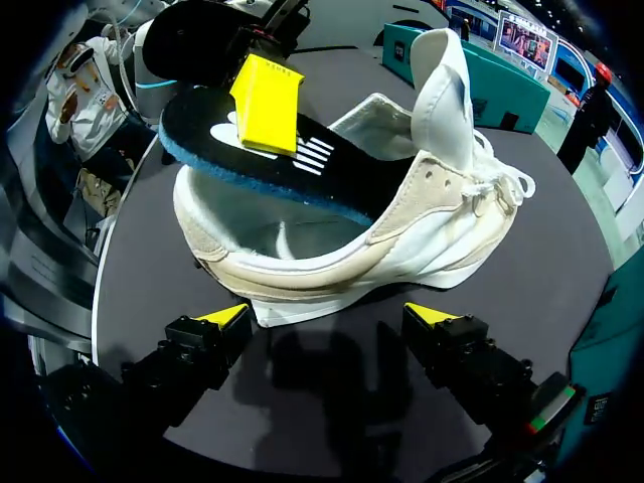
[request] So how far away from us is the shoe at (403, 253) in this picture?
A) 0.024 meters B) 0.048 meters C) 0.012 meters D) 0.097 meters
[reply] D)
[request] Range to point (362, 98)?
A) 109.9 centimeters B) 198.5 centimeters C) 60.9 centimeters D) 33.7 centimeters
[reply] D)
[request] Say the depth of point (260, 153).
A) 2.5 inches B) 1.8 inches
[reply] A)
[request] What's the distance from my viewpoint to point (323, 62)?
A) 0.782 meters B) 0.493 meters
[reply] B)
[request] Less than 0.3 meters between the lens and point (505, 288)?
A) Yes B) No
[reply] A)
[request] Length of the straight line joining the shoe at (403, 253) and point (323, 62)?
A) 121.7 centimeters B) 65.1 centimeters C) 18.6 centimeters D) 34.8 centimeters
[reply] B)
